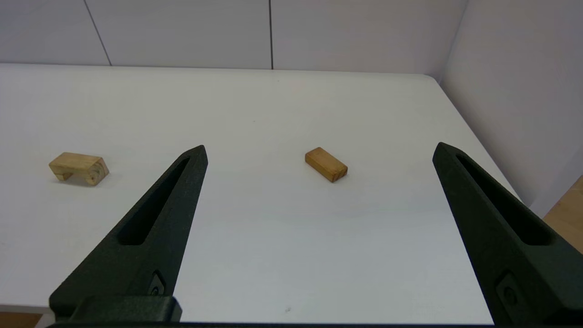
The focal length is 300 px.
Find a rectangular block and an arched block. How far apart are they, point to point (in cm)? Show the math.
Rectangular block: pixel (326, 165), depth ≈ 43.2 cm
Arched block: pixel (79, 168), depth ≈ 41.1 cm
Gap in the image plane ≈ 35.0 cm
Depth gap = 43.2 - 41.1 = 2.1 cm
Straight-line distance = √(gap in the image plane² + depth gap²) = √(35.0² + 2.1²) = 35.1 cm
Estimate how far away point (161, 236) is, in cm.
8.1
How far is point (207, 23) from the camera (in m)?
0.651
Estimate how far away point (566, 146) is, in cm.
37.8
